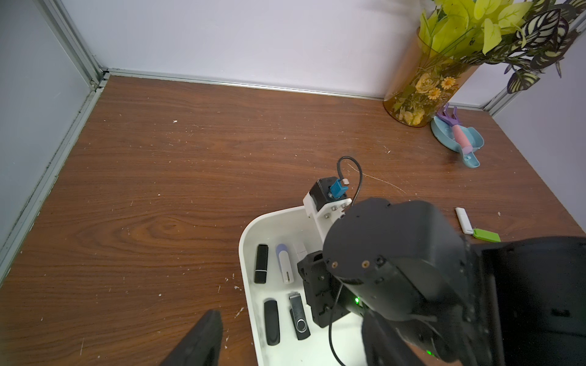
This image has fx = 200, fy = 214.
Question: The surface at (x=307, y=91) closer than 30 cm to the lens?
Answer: nope

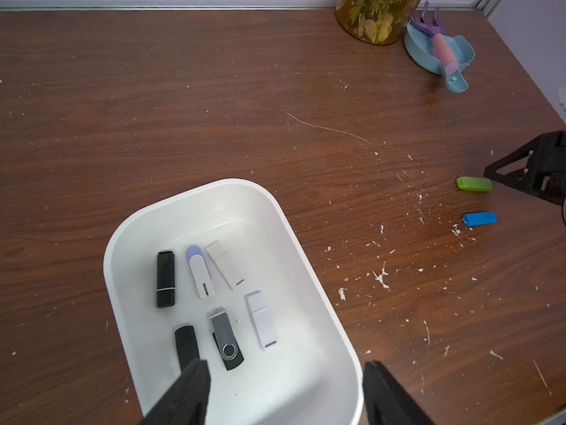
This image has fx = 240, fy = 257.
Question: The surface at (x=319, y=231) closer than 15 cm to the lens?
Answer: nope

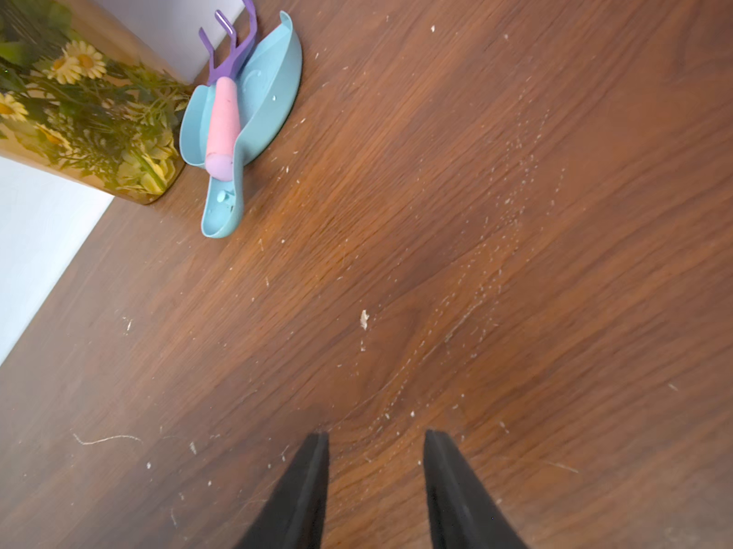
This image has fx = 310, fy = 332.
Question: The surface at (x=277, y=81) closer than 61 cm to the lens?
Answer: yep

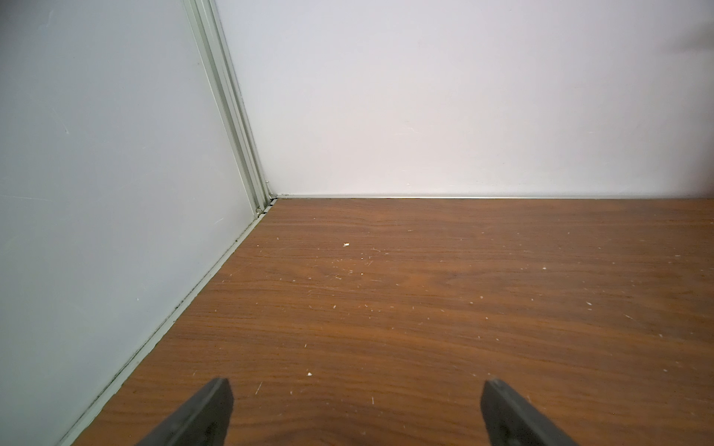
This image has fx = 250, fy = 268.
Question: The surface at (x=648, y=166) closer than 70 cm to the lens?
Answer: yep

